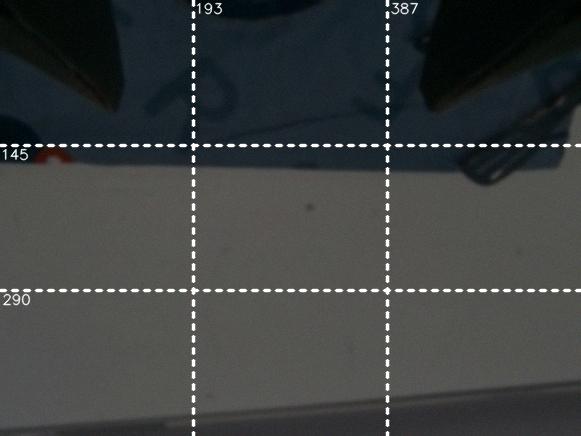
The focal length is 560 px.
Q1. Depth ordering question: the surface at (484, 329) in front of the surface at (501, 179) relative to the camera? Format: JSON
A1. {"estimate": false}

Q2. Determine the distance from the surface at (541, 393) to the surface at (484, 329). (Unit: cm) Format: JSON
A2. {"estimate_cm": 16.0}

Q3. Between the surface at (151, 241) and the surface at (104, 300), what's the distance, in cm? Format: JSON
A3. {"estimate_cm": 6.6}

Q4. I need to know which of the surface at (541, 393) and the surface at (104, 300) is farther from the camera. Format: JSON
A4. {"estimate": "surface at (541, 393)"}

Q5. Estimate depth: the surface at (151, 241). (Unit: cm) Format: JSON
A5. {"estimate_cm": 42.4}

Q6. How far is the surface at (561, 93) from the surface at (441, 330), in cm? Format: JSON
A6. {"estimate_cm": 24.0}

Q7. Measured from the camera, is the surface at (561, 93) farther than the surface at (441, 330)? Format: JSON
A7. {"estimate": false}

